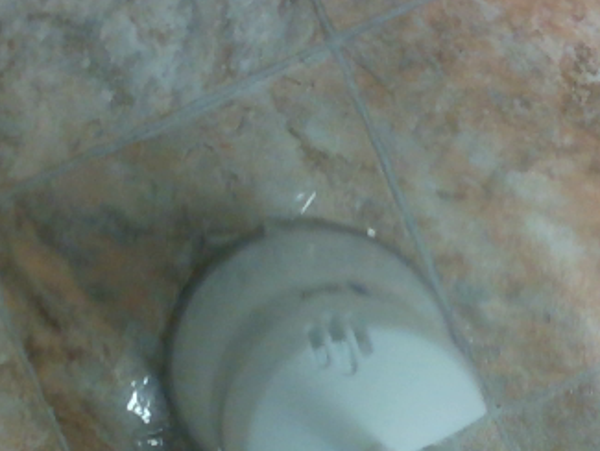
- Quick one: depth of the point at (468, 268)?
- Around 21.3 in.
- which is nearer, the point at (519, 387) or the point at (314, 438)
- I'd say the point at (314, 438).
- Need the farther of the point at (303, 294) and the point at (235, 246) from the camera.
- The point at (235, 246) is further.
